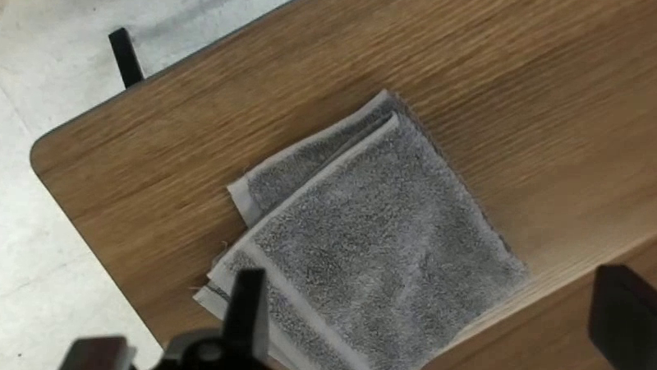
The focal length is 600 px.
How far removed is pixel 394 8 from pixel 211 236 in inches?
7.48

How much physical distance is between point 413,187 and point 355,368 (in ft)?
0.46

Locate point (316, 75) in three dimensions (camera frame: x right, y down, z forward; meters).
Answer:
(-0.008, -0.069, 0.387)

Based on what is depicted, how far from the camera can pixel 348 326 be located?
418mm

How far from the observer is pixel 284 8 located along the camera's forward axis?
37.7cm

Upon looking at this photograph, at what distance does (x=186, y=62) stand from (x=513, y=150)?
0.735ft

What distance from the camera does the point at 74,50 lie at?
3.407 ft

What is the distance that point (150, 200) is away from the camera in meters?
0.40

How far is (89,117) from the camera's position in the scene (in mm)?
378

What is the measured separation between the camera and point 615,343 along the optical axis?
0.15m

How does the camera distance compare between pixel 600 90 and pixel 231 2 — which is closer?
pixel 600 90

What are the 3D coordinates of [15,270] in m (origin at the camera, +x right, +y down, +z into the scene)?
(-0.587, 0.160, 1.126)

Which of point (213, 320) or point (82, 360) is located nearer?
point (82, 360)

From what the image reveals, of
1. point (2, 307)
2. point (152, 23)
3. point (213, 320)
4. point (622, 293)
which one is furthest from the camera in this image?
point (2, 307)

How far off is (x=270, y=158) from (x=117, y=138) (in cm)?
9.7

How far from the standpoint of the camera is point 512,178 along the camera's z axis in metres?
0.42

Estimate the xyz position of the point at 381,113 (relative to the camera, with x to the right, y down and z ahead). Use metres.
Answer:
(0.033, -0.044, 0.380)

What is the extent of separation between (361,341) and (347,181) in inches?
4.66

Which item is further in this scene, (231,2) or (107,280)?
(107,280)

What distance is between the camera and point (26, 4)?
3.305 feet

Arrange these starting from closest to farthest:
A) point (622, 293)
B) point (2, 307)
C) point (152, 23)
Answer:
point (622, 293), point (152, 23), point (2, 307)

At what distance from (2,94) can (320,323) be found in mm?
867

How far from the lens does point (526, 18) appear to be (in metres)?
0.39
